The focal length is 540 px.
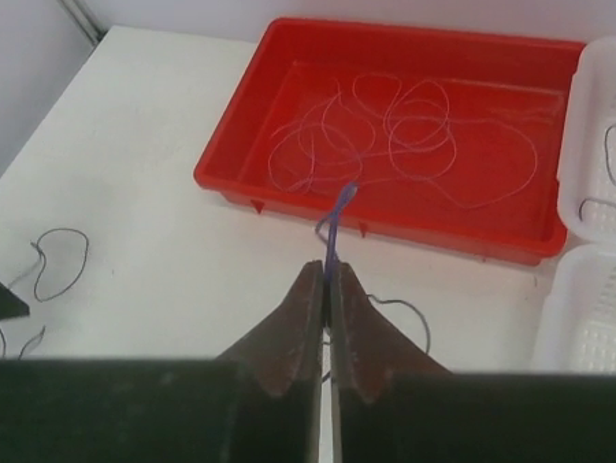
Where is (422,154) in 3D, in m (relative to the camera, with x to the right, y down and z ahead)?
(0.151, -0.104, 0.693)

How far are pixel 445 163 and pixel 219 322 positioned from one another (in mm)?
348

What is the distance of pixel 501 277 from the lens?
605 millimetres

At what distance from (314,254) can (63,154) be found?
0.465 meters

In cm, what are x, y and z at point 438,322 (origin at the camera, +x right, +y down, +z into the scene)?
(14.7, 10.1, 59.9)

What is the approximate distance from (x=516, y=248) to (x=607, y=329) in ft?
0.423

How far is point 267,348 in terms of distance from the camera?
0.276ft

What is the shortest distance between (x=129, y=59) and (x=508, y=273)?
2.381 ft

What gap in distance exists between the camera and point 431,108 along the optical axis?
725 millimetres

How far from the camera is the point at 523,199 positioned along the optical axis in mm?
631

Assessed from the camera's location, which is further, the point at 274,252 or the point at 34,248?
the point at 34,248

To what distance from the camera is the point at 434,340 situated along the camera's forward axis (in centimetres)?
59.0

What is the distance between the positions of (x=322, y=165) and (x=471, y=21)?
269mm

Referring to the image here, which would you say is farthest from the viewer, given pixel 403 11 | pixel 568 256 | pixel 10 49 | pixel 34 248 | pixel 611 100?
pixel 10 49

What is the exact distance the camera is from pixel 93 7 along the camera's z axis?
96.9 cm

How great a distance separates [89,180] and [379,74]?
0.466 m

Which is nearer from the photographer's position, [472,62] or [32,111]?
[472,62]

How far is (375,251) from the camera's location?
655mm

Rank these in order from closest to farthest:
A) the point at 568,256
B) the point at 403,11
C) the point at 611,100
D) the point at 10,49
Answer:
the point at 568,256
the point at 611,100
the point at 403,11
the point at 10,49

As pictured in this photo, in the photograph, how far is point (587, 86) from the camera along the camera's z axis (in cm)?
57.7

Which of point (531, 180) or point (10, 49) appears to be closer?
point (531, 180)

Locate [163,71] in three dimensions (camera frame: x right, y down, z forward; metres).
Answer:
(-0.244, -0.271, 0.897)

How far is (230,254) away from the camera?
70.0cm
